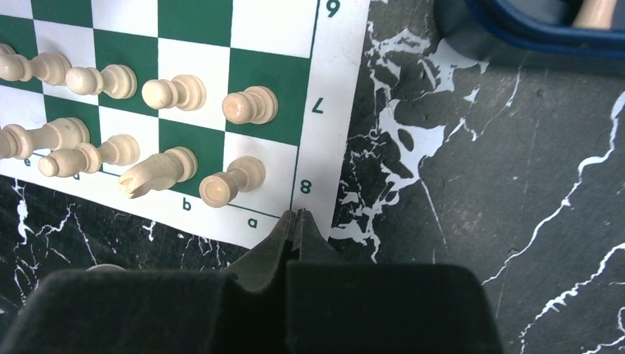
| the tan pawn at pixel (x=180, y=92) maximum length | 27 mm |
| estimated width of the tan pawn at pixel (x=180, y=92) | 13 mm |
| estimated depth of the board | 131 mm |
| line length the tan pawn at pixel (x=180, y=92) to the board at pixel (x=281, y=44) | 48 mm |
